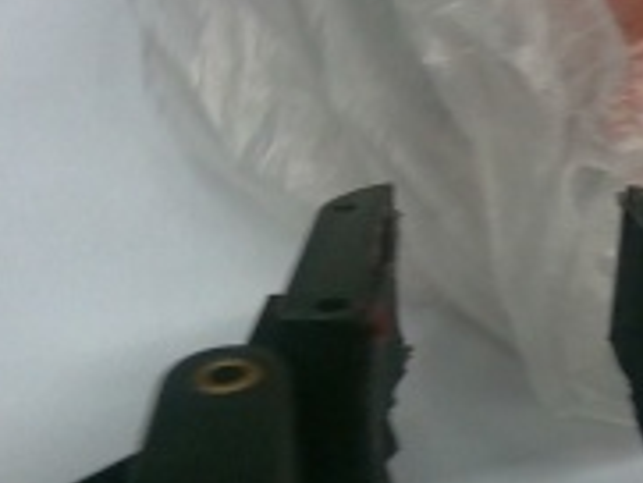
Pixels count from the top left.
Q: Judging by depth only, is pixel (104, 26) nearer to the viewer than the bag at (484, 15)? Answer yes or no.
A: no
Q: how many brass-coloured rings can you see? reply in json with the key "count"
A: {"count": 1}
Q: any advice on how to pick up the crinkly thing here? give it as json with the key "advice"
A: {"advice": "pinch a gathered fold and lift slowly, since the thin plastic could tear or snag on the jagged edges"}
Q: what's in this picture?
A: a blurry close-up of black gripper jaws in front of crumpled, see-through plastic on a pale surface, with something orange-pink at the top right.
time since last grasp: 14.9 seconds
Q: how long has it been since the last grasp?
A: it's been 14.9 seconds since the last grasp.
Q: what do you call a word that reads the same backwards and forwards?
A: it's called a palindrome.
